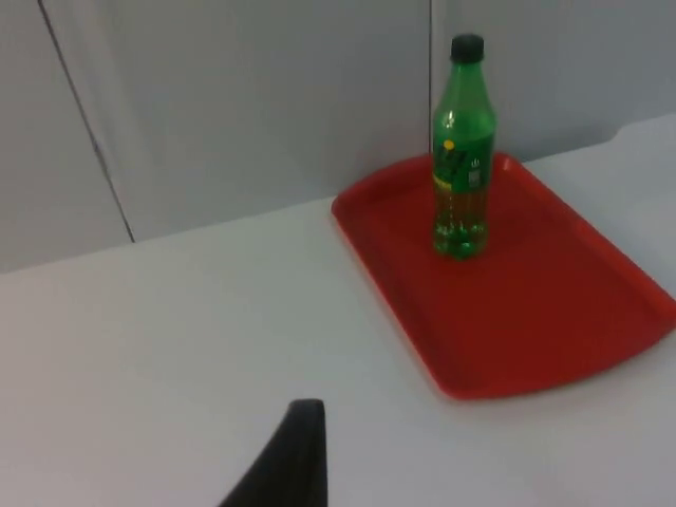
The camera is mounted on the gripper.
width of the upright bottle near (x=464, y=148) in scene: 59 millimetres
viewer distance to the upright bottle near (x=464, y=148): 631 millimetres
depth at the tray near (x=528, y=306): 666 millimetres
longest extent of the upright bottle near (x=464, y=148): 239 millimetres
